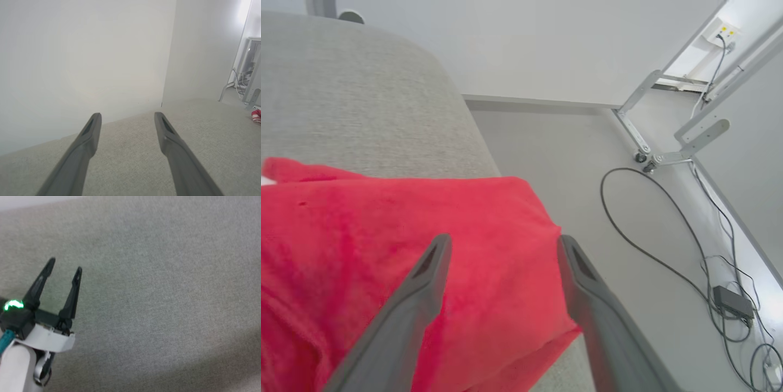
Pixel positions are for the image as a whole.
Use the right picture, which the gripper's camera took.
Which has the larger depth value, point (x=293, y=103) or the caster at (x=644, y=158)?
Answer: caster at (x=644, y=158)
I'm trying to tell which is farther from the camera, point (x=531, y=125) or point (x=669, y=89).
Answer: point (x=669, y=89)
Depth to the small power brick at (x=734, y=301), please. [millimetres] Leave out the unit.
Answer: 652
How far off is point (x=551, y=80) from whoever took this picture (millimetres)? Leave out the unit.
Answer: 676
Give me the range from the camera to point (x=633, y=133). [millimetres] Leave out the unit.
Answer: 784
